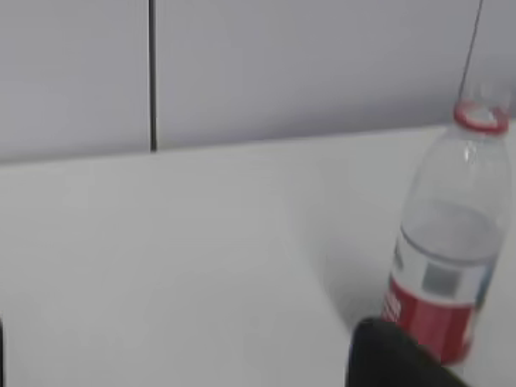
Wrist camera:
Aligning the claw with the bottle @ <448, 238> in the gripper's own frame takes 15 centimetres to the right and 10 centimetres down.
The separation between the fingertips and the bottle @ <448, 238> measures 30 centimetres.
